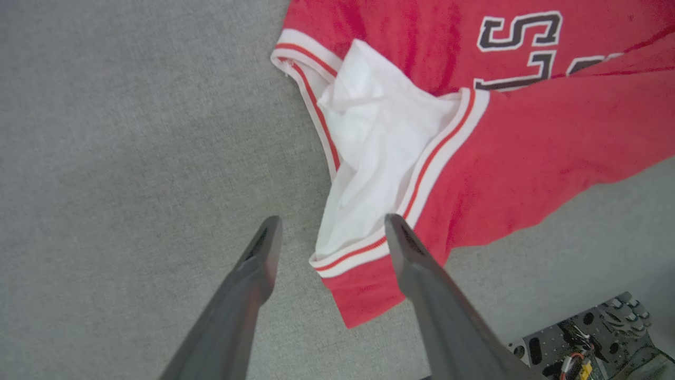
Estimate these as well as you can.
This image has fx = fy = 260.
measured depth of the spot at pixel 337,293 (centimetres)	18
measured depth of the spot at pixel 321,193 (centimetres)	18
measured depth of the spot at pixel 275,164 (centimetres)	17
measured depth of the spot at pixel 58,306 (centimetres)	17
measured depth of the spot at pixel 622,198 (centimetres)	20
